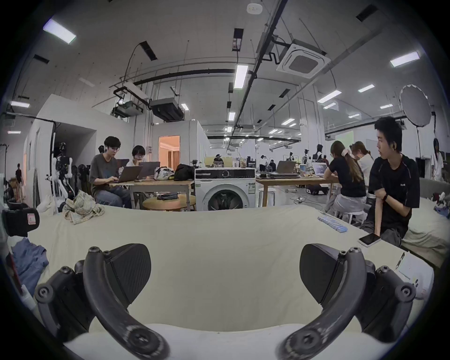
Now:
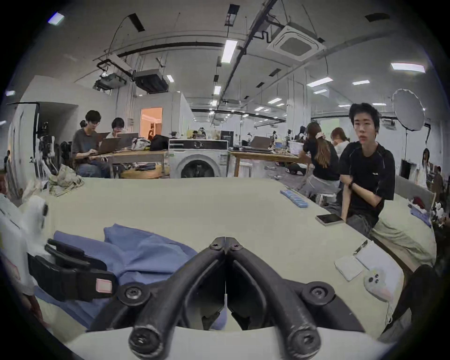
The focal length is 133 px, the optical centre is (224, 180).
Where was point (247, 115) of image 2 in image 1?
[261, 139]
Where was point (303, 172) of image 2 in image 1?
[325, 191]
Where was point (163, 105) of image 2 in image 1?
[180, 133]
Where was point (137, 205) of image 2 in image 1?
[173, 245]
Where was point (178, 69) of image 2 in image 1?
[192, 97]
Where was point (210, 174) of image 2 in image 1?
[236, 202]
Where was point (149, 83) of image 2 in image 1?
[165, 111]
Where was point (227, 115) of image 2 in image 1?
[242, 140]
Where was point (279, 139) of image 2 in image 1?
[297, 160]
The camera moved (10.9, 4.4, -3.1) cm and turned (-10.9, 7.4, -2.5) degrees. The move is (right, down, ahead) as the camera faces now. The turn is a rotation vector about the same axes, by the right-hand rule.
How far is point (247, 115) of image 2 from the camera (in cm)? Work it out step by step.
In image 1: (261, 139)
Lens distortion: too large to triangulate
Depth by eye ~ 725.5 cm
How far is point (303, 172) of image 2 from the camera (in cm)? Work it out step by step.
In image 1: (325, 191)
Lens distortion: too large to triangulate
Depth by eye ~ 356.2 cm
